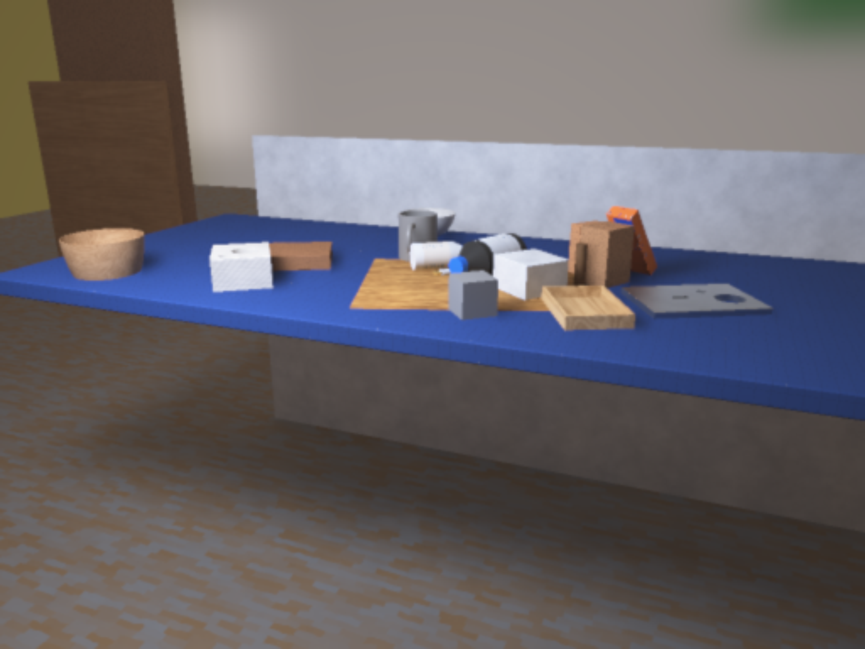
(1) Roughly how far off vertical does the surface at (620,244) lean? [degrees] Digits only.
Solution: 0
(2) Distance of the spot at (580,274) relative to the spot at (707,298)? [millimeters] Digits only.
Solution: 192
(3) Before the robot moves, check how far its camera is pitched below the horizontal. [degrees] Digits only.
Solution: 19
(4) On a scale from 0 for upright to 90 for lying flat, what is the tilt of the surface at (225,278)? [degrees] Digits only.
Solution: 0
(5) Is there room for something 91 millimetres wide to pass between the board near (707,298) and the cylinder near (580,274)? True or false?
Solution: false
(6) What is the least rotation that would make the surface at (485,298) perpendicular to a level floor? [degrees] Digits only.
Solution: 0
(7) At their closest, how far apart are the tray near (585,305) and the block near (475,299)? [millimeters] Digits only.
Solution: 79
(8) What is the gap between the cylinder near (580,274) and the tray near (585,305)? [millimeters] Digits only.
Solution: 60
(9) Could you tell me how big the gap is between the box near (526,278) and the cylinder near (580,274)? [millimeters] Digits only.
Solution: 36
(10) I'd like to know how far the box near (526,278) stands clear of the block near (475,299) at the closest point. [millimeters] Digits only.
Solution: 69
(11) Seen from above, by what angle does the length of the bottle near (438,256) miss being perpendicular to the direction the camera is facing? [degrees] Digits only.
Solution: 14
